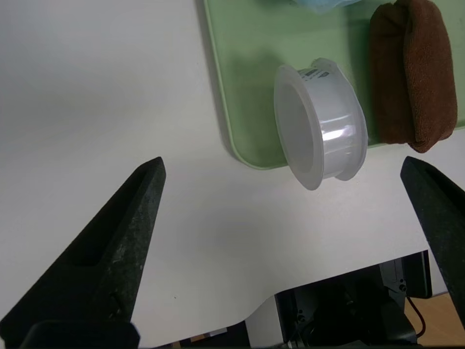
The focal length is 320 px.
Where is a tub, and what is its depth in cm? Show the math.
Pixel: (319, 130)
Edges: (306, 68), (335, 178)
Span in the image = √((335 - 306)² + (178 - 68)²) = 114 px
Actual span ≈ 8.8 cm
Distance = focal length · actual span / span in the image = 320 · 8.8 / 114 = 24.7 cm
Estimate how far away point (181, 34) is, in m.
0.294
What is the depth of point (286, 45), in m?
0.315
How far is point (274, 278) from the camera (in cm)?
35.3
